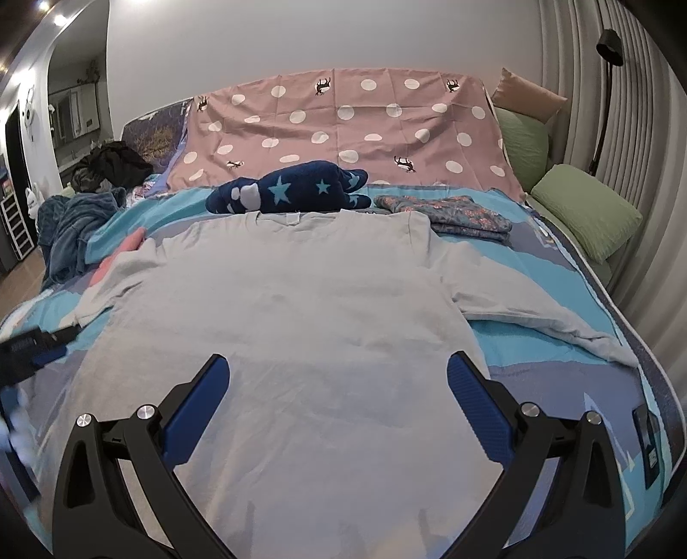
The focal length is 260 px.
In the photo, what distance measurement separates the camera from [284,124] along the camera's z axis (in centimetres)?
94.3

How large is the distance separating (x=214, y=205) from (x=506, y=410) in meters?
0.654

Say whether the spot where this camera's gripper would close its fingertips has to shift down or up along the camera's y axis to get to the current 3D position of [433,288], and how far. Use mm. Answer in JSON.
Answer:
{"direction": "up", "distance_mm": 27}

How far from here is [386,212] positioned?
47.9cm

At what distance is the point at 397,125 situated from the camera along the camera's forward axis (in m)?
0.920

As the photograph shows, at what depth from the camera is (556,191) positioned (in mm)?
798

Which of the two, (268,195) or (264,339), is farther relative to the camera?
(268,195)

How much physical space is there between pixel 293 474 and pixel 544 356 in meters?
0.271

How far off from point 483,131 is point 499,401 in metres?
1.216

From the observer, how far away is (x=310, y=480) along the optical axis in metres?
0.140

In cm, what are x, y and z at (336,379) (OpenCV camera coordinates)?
(-0.3, 8.0, 20.4)

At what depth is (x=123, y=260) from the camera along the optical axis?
13.88 inches

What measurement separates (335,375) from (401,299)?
11.2 centimetres

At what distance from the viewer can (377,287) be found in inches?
11.46

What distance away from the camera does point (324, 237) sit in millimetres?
386

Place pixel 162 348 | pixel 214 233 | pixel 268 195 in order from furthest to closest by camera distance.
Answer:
pixel 268 195, pixel 214 233, pixel 162 348

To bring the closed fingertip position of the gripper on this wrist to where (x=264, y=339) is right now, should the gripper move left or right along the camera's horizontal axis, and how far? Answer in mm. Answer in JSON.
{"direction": "left", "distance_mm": 72}

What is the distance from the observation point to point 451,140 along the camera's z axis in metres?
0.901

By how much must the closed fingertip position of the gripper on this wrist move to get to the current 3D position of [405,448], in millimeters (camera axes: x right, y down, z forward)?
(45, 83, 27)

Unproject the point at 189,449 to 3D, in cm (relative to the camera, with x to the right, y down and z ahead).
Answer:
(-5.1, 5.7, 6.5)

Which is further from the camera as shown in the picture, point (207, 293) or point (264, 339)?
point (207, 293)

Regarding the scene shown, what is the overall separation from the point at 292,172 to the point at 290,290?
0.973ft

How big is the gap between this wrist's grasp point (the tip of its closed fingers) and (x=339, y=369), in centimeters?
9.0

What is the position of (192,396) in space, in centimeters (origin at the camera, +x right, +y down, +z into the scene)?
(-5.2, 4.0, 7.5)

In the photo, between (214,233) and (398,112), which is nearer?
(214,233)

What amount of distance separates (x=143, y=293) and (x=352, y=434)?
31.9 cm

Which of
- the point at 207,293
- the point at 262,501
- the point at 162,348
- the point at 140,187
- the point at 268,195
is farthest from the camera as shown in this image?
the point at 140,187
